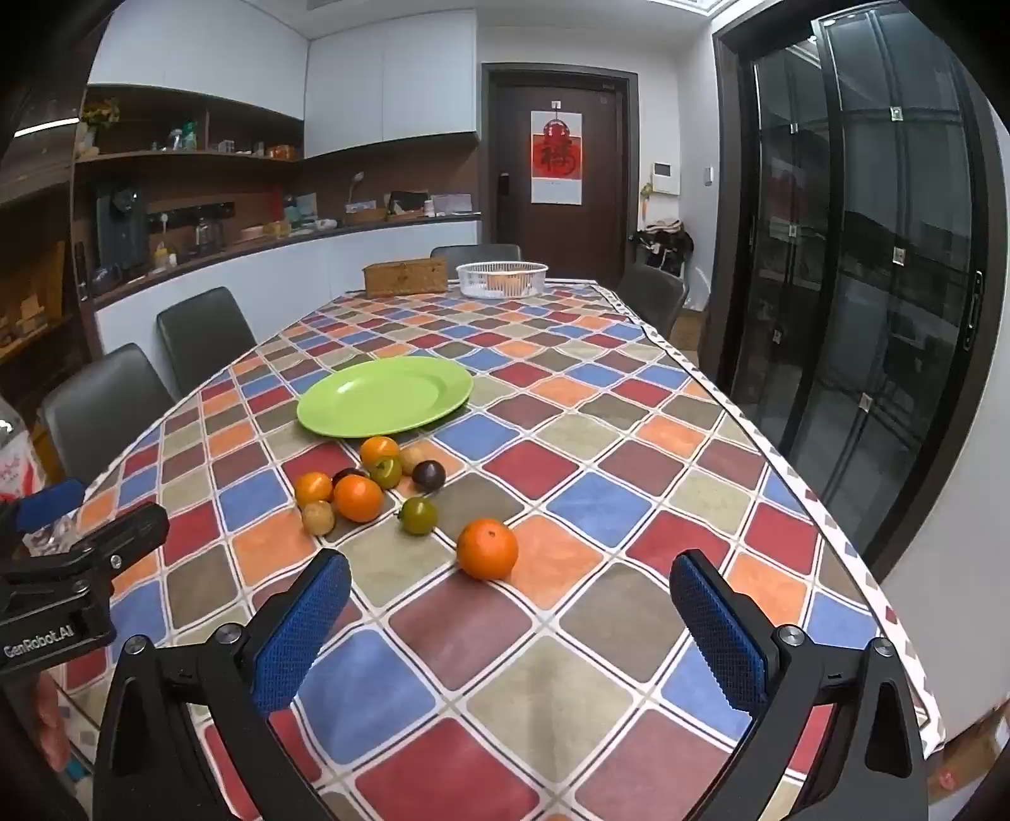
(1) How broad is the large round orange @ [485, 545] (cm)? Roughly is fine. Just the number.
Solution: 4
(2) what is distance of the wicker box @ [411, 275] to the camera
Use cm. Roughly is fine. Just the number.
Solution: 107
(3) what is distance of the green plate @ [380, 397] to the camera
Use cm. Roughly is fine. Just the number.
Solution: 47
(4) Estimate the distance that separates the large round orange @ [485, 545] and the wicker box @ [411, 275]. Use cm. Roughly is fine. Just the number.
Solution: 103
